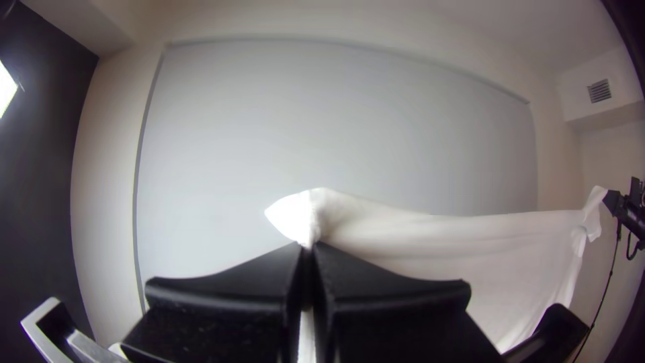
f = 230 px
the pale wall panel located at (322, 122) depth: 75 cm
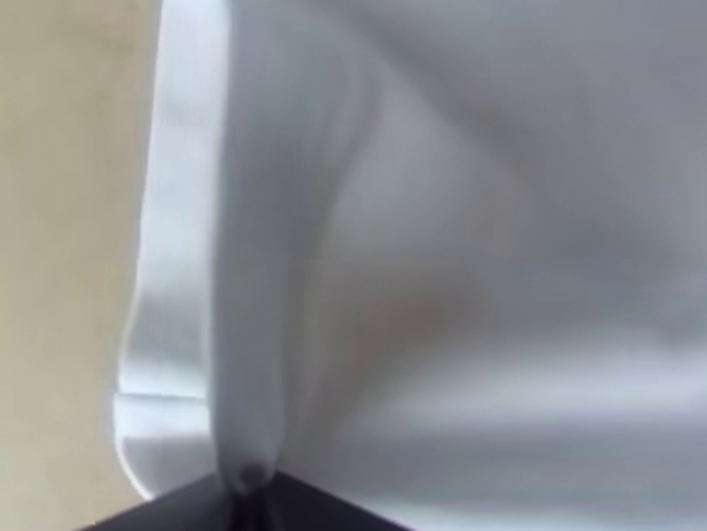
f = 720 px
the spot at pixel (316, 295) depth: 14 cm
